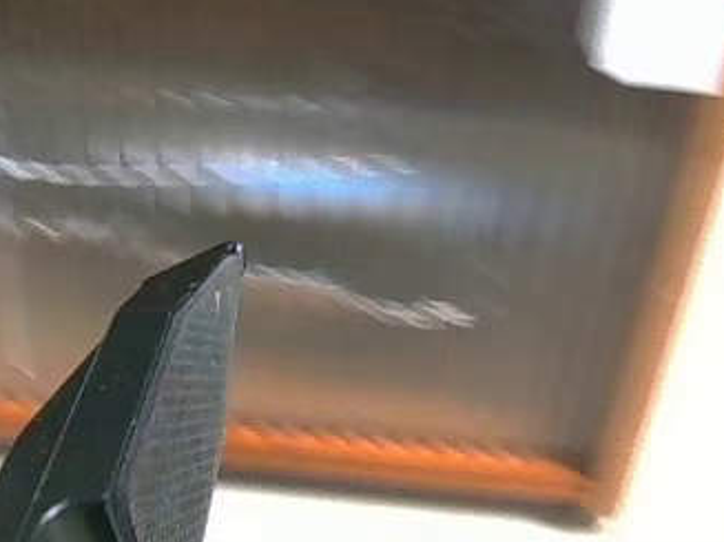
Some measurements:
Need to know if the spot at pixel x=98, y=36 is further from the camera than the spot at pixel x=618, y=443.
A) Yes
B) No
B
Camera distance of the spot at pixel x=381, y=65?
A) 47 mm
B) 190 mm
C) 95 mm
B
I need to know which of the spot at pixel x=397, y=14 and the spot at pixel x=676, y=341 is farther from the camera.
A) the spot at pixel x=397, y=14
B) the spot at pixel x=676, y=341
B
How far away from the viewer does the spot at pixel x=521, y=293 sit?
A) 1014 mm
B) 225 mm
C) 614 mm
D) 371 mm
B
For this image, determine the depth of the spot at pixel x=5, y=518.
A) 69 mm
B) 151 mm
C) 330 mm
A
